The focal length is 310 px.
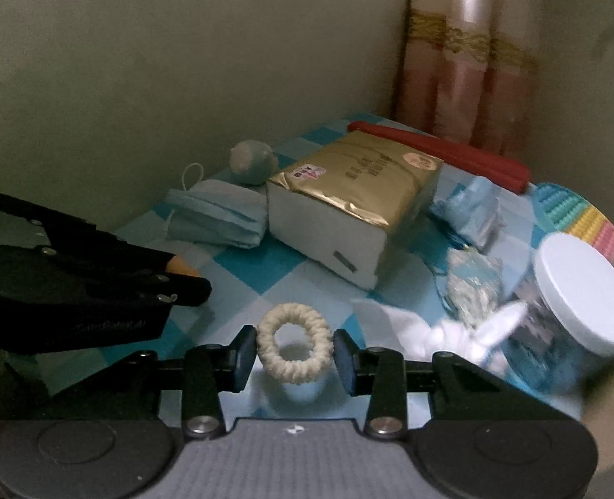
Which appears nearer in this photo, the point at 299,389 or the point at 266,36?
the point at 299,389

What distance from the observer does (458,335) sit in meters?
0.147

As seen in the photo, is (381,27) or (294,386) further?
(381,27)

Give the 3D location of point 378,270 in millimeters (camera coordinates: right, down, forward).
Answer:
(47, 14, 202)

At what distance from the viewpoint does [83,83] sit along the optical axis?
169 millimetres

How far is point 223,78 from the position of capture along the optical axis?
0.904 ft

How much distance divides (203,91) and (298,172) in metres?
0.149

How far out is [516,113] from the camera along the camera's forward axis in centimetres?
60.9

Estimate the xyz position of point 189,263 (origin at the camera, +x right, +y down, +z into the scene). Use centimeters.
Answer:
(-9.1, 1.0, 23.0)

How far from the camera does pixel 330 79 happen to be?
1.341ft

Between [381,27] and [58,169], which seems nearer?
[58,169]

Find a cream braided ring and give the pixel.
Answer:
(294, 343)

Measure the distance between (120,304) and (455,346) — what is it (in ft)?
0.508

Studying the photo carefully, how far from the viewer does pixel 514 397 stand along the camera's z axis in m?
0.061

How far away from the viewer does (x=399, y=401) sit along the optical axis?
70mm

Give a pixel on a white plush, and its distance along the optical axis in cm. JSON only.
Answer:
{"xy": [468, 339], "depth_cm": 14.4}

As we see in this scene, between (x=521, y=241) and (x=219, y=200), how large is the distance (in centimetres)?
30.0

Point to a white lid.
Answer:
(576, 305)

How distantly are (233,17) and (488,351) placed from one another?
1.135ft

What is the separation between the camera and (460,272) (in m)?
0.210
